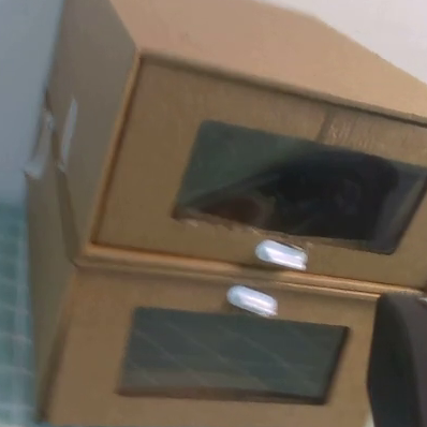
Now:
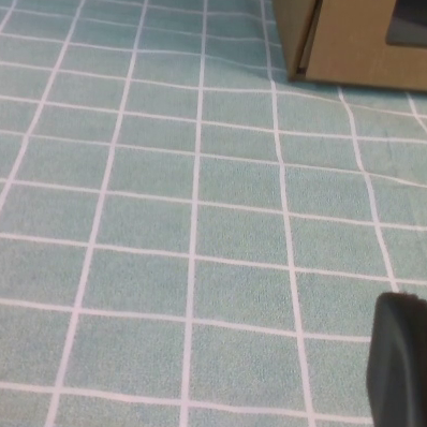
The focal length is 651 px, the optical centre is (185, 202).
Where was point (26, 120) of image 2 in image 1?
out of view
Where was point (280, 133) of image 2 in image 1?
out of view
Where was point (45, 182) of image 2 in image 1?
out of view
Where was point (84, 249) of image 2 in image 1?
out of view
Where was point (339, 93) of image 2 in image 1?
out of view
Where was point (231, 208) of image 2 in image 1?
out of view
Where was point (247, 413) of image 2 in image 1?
out of view
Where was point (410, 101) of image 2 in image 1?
out of view
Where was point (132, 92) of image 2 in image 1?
out of view
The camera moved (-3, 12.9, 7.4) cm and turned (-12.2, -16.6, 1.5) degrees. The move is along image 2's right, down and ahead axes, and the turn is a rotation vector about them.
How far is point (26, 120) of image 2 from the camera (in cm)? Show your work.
Match in image 1: out of view, so can't triangulate
Depth ≈ 35.8 cm
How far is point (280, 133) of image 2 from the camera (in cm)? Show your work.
Match in image 1: out of view, so can't triangulate
Depth ≈ 36.8 cm
